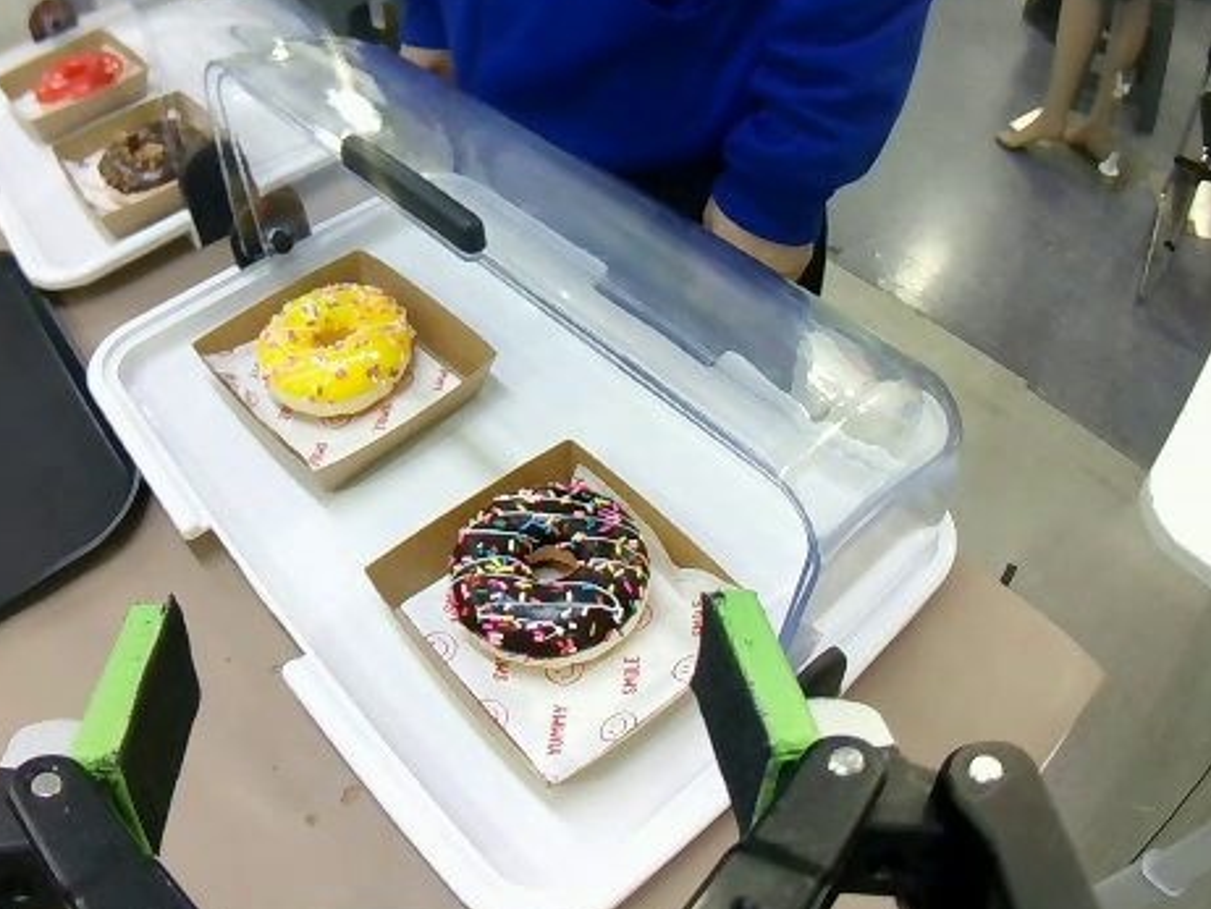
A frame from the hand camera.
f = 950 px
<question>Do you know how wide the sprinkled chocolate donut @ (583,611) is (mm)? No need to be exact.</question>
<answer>92 mm</answer>
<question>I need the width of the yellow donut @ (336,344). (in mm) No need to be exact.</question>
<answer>91 mm</answer>
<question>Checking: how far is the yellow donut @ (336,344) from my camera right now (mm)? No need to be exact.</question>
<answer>553 mm</answer>
